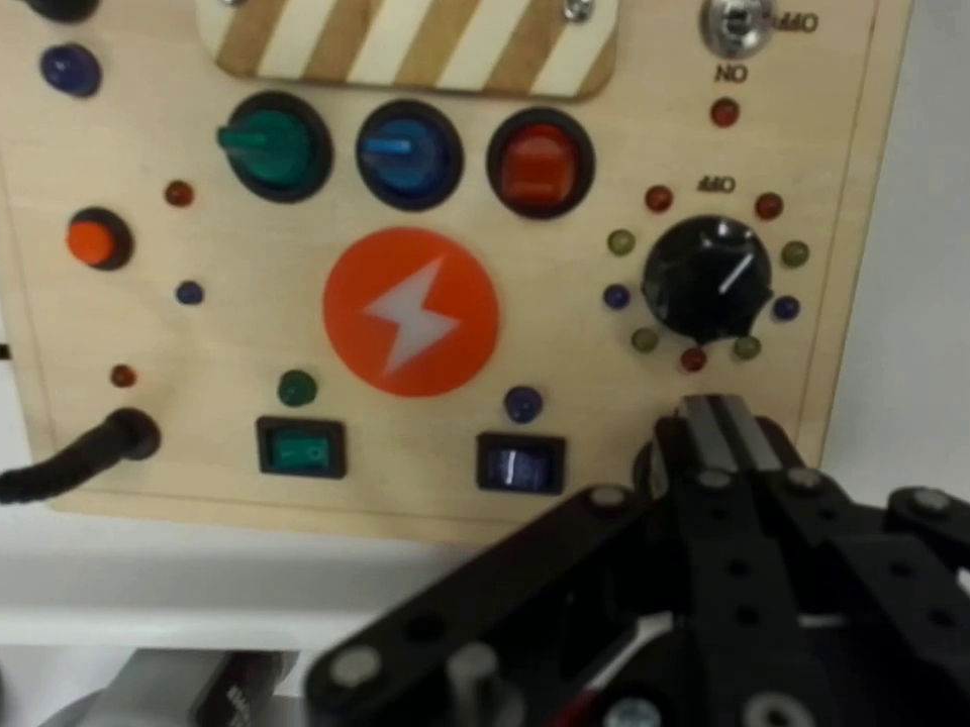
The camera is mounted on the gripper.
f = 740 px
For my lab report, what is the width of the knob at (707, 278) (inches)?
about 1.0 inches
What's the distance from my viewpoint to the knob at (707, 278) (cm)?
about 15.0 centimetres
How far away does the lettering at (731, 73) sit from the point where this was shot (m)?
about 0.144 metres
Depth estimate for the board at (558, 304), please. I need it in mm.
about 162 millimetres
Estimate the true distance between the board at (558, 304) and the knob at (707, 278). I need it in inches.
about 1.3 inches
